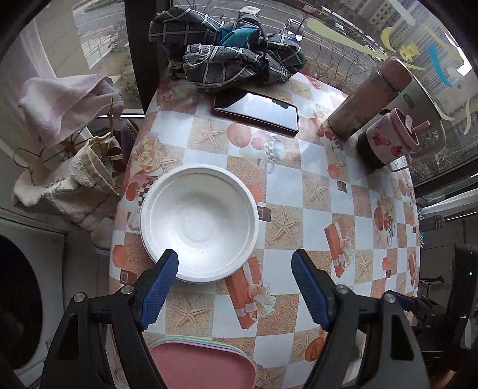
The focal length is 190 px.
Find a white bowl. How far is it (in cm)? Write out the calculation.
Pixel: (199, 223)
Opposite edges: (151, 187), (248, 257)
Size in the image = sqrt((248 - 151)**2 + (257 - 187)**2) = 120 px
Physical size ~ 12.9 cm
Depth = focal length * physical size / size in the image = 190 * 12.9 / 120 = 20.4 cm
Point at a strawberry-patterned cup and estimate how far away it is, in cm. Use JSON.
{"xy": [388, 138], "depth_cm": 25.1}
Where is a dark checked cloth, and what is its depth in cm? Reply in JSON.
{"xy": [227, 48], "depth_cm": 21.0}
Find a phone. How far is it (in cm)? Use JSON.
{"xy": [257, 109], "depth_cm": 28.1}
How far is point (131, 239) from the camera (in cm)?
19.8
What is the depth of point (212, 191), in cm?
21.5
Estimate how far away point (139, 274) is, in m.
0.190
